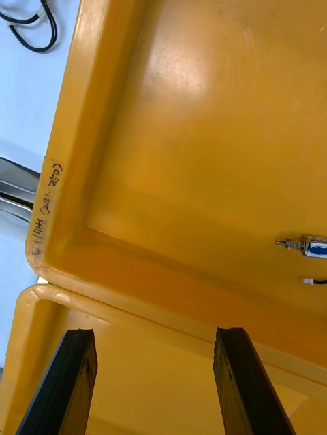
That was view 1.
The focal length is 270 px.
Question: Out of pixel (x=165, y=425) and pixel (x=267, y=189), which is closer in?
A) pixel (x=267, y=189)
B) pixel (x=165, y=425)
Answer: A

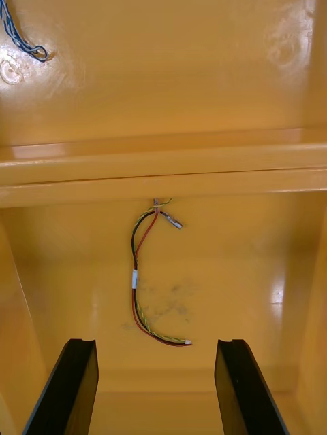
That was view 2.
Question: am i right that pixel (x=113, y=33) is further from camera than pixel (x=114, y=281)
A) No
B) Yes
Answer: A

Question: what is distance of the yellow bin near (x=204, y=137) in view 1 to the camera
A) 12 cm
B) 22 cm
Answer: B

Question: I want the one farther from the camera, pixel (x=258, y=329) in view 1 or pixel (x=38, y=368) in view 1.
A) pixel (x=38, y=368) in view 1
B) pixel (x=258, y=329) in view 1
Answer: A

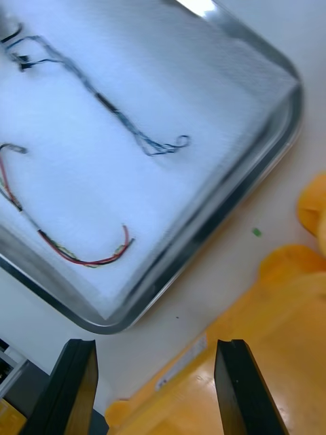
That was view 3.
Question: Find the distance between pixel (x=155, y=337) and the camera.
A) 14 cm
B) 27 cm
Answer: B

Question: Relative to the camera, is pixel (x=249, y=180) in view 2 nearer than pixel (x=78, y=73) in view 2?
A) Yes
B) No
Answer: A

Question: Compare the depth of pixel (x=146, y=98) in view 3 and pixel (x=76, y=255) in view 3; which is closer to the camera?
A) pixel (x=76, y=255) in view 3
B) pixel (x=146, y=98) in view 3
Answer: B

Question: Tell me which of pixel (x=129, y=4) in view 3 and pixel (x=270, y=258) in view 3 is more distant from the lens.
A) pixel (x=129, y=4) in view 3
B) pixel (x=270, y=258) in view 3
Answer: B

